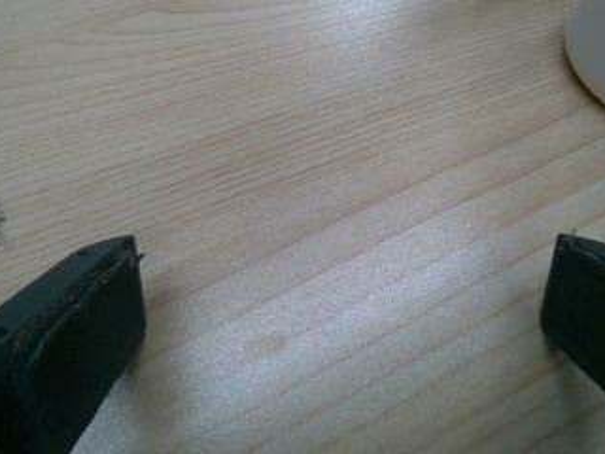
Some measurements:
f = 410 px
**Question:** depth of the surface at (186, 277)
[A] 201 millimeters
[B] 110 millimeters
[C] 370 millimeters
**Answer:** B

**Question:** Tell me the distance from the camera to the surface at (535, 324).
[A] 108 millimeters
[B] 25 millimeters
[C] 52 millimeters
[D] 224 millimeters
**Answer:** A

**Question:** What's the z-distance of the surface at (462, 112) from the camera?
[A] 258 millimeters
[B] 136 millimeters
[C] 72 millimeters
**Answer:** B

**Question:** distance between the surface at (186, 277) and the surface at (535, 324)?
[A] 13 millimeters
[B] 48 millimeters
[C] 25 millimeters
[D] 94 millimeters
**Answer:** D

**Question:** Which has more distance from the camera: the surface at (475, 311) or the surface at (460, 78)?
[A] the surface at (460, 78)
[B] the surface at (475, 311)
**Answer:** A

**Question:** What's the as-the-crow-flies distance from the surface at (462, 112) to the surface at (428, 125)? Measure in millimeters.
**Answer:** 14 millimeters

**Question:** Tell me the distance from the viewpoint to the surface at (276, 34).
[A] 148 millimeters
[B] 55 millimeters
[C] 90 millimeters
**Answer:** A

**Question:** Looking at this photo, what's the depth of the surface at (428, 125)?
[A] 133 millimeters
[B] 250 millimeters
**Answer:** A

